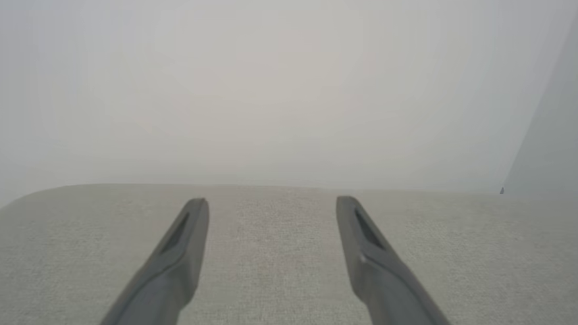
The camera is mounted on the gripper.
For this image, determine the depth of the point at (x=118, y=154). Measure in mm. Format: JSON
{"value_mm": 554}
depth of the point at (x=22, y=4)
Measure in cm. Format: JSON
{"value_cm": 44}
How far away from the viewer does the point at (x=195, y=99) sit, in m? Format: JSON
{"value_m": 0.53}
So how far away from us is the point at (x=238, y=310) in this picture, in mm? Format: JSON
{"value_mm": 265}
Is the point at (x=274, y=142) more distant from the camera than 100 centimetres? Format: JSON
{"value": false}
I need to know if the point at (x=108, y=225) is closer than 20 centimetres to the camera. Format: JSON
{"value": false}
